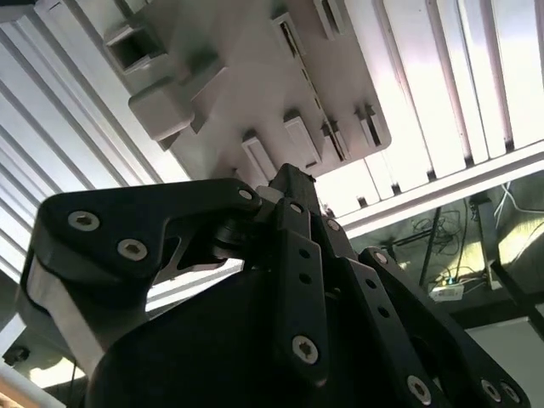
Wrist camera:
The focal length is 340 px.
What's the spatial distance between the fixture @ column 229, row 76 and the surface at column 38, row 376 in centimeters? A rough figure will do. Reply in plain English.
~240 cm

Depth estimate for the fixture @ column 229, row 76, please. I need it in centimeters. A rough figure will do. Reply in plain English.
It's about 32 cm away.

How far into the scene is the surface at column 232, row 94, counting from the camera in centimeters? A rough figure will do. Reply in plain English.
It's about 32 cm away.

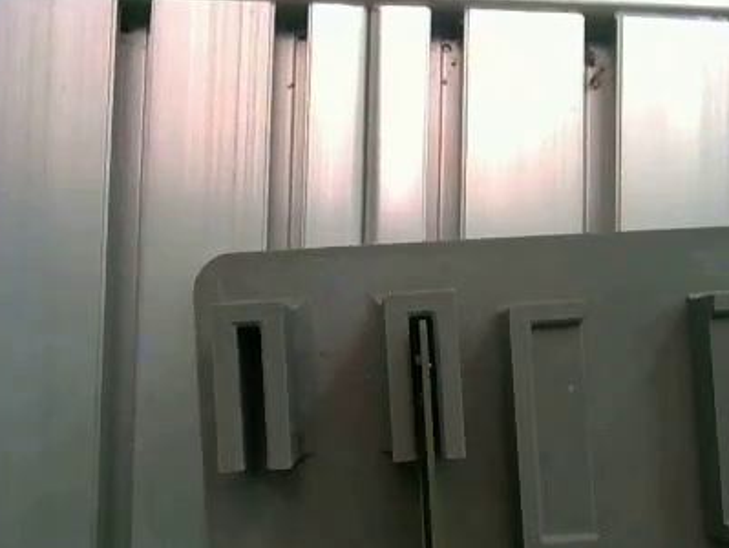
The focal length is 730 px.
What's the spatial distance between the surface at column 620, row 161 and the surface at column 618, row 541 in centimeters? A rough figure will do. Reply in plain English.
~9 cm

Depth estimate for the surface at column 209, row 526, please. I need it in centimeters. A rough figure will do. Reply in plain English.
It's about 17 cm away.

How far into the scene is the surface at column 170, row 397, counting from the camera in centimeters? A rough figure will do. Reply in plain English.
It's about 18 cm away.

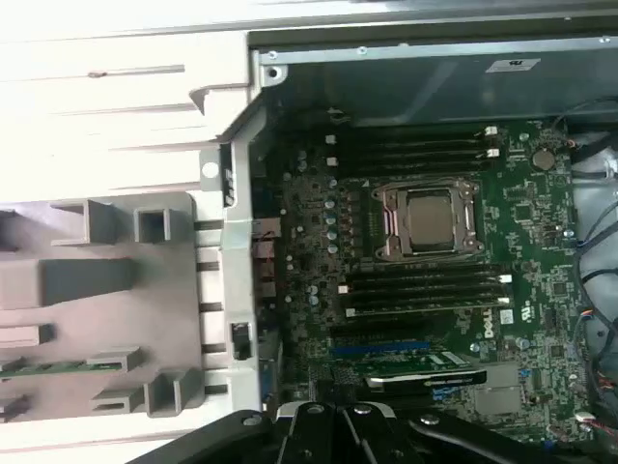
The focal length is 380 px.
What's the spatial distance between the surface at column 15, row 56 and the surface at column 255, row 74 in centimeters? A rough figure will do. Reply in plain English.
~32 cm

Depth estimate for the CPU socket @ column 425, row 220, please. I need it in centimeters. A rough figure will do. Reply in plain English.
It's about 35 cm away.

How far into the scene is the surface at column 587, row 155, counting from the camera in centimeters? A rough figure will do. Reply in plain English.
It's about 37 cm away.

